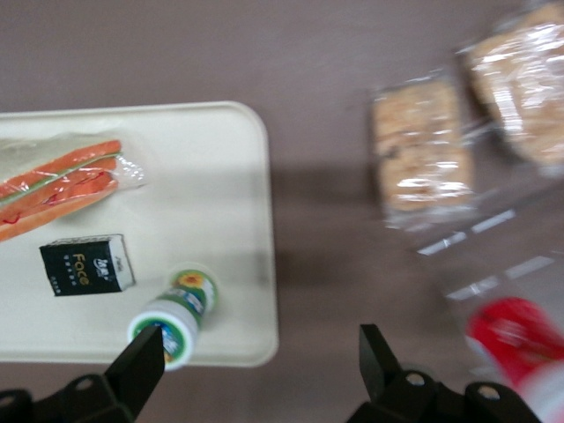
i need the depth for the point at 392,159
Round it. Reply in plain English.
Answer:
Approximately 26 centimetres.
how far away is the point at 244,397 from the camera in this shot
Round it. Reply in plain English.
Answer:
Estimated at 38 centimetres.
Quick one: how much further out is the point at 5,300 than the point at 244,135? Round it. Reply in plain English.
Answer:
7 centimetres.
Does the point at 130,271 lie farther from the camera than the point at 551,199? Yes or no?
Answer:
Yes
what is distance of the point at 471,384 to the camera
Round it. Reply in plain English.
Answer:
Looks like 9 centimetres.
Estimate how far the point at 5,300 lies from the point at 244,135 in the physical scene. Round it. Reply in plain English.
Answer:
About 33 centimetres.
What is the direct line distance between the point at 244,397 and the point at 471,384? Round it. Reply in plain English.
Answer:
Best guess: 35 centimetres.
